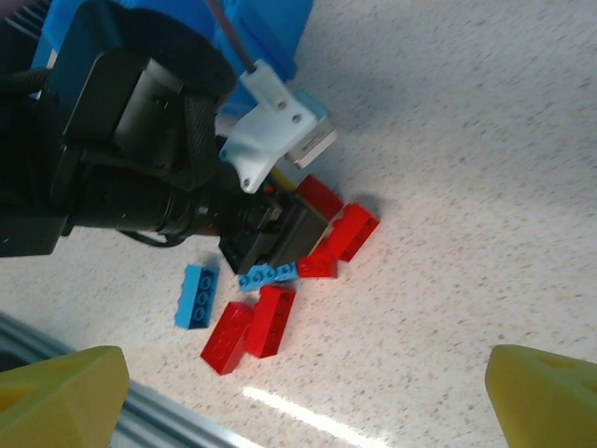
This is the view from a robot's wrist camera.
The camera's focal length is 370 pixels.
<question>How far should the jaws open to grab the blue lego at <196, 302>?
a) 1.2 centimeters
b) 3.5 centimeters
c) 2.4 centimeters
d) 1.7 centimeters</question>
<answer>b) 3.5 centimeters</answer>
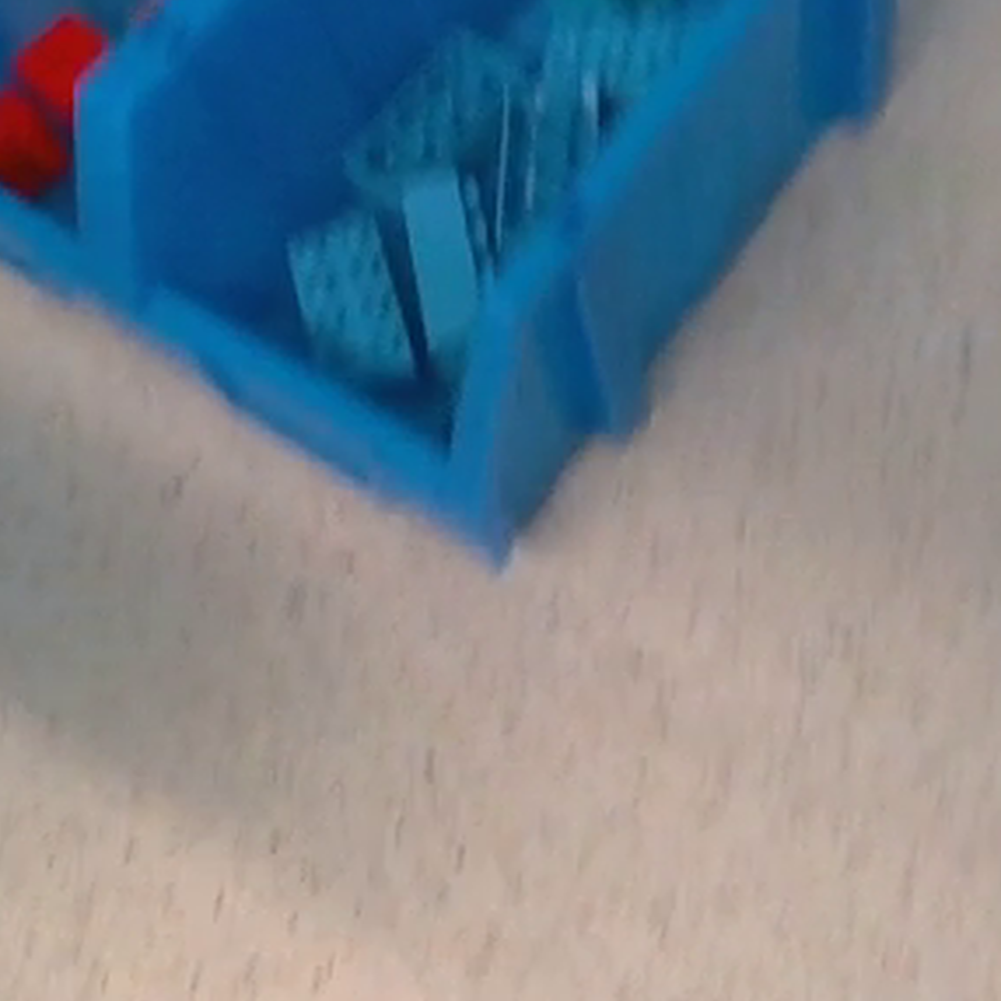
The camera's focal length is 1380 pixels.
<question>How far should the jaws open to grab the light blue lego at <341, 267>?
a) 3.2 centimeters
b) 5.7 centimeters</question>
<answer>a) 3.2 centimeters</answer>
